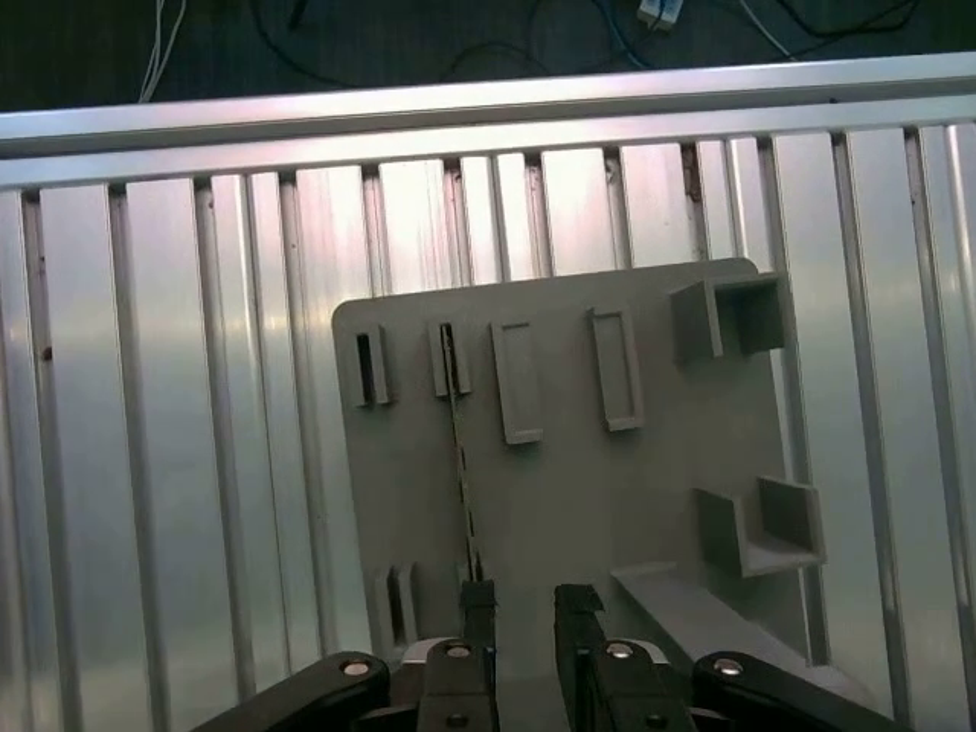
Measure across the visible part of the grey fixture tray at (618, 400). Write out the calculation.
Physical size ≈ 20.4 cm
Edges: (358, 523), (782, 469)
Size in pixels = √((782 - 358)² + (523 - 469)²) = 427 px
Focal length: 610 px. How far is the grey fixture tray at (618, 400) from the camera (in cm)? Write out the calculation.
Depth = focal length × physical size / size in pixels = 610 × 20.4 / 427 = 29.1 cm
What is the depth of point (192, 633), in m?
0.279
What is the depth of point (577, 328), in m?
0.287
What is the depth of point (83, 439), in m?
0.279
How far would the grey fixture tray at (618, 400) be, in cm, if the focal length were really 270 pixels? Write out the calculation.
Depth = focal length × physical size / size in pixels = 270 × 20.4 / 427 = 12.9 cm
